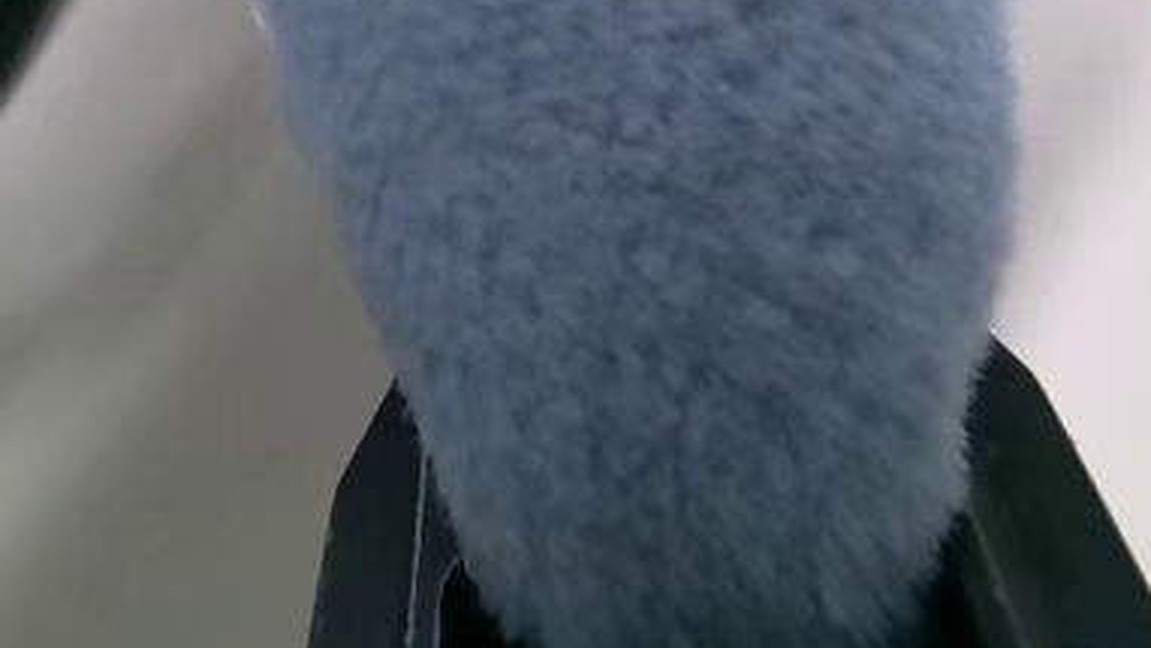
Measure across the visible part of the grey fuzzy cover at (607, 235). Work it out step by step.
Actual size ≈ 3.5 cm
Edge pixels: (377, 328), (1008, 74)
Apparent size = √((1008 − 377)² + (328 − 74)²) = 680 px
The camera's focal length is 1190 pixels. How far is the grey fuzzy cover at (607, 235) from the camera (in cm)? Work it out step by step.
Distance from the camera = focal length × actual size ÷ apparent size = 1190 × 3.5 ÷ 680 = 6.1 cm
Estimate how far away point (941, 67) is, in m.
0.06
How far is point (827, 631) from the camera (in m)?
0.06
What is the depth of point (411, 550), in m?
0.06
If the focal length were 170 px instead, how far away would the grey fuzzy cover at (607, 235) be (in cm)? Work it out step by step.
Distance from the camera = focal length × actual size ÷ apparent size = 170 × 3.5 ÷ 680 = 0.9 cm
